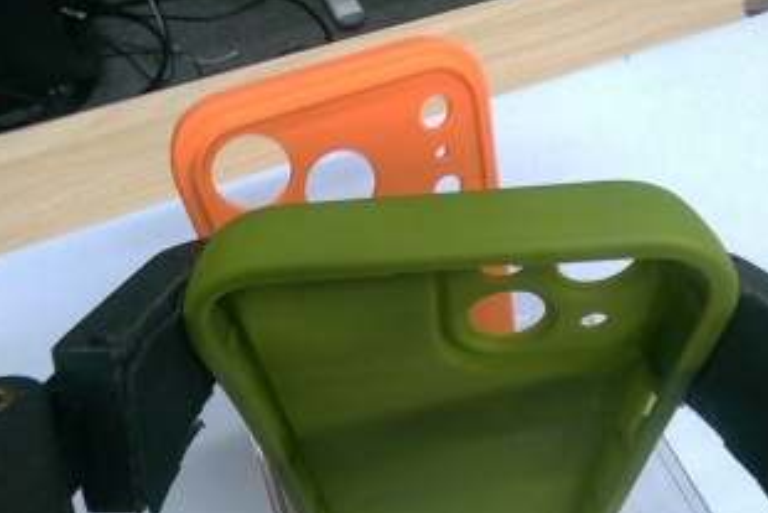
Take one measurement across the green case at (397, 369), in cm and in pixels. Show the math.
Physical size ≈ 7.3 cm
Opposite edges: (221, 382), (708, 347)
Size in the image = sqrt((708 - 221)^2 + (382 - 347)^2) = 488 px
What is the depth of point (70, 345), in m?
0.064
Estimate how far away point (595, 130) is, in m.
0.287
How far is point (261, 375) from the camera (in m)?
0.087
